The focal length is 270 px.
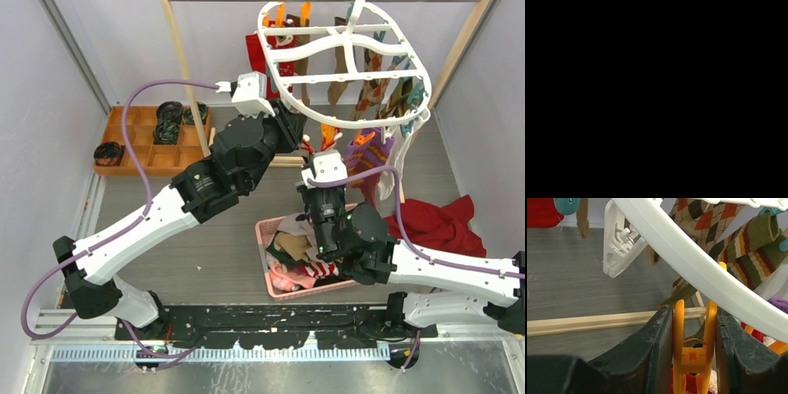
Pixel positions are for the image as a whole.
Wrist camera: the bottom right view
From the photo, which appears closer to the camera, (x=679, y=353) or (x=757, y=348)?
(x=757, y=348)

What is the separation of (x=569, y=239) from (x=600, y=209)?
0.106 metres

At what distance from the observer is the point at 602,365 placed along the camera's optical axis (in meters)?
0.076

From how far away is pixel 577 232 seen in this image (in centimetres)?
68.9

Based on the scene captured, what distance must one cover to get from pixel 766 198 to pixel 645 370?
22.5cm

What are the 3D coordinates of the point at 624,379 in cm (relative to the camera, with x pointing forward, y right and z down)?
(5.4, -0.6, 1.6)

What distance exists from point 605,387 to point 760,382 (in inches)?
1.01

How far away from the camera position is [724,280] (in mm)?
117

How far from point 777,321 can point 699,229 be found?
40.6cm

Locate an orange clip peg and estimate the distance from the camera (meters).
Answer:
(695, 351), 0.137 meters

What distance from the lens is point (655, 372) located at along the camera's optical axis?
0.087 meters

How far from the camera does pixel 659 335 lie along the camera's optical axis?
0.104 meters

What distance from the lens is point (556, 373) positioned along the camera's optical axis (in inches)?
1.44

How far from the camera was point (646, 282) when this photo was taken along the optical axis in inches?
27.49

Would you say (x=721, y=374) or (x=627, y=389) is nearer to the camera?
(x=627, y=389)

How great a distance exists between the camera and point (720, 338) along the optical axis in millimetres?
102

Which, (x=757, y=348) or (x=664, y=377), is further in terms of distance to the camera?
(x=664, y=377)

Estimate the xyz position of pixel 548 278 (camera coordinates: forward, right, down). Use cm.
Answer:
(60.3, -22.2, -3.8)
